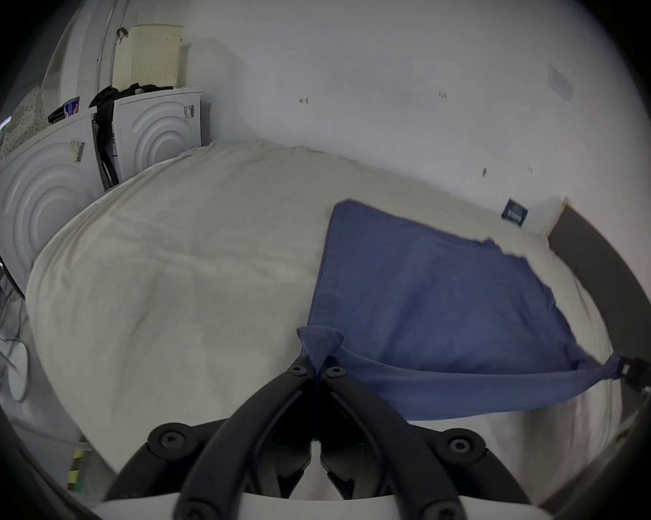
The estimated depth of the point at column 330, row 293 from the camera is 265 millimetres.
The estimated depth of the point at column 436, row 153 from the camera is 840 millimetres.
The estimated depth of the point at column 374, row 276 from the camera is 290 millimetres.
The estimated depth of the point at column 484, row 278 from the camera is 324 millimetres.
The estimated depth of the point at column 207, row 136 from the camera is 1067 millimetres.
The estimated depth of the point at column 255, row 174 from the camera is 558 millimetres.
